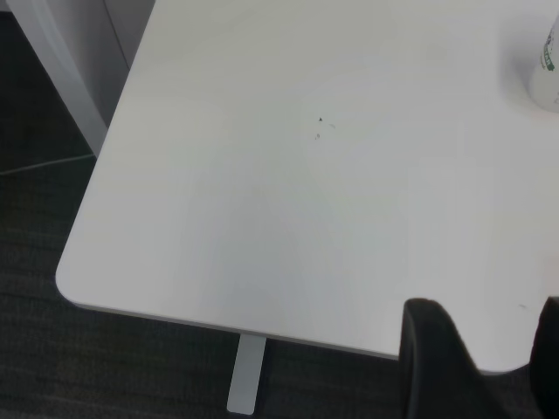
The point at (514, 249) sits 50.7 cm from the camera.
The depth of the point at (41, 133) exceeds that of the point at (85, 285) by 124.1 cm.
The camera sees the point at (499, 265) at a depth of 50.0 cm.
